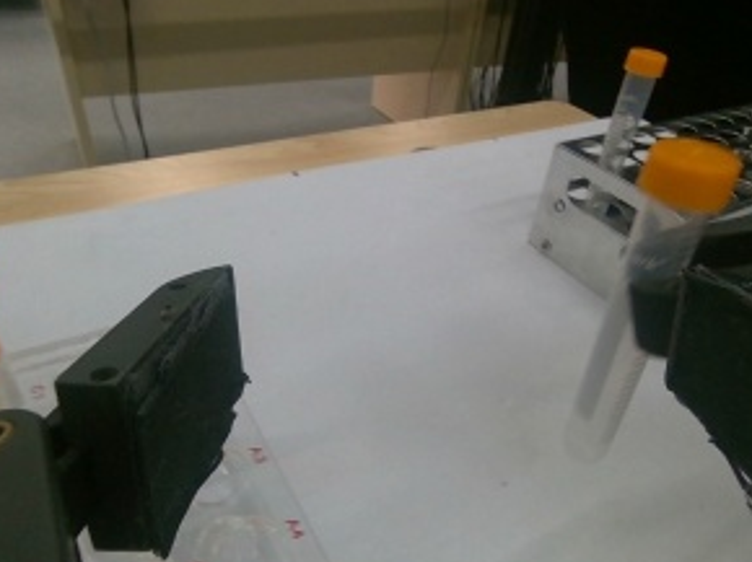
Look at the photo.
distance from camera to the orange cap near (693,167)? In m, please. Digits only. 0.134
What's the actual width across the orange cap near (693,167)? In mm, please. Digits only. 20
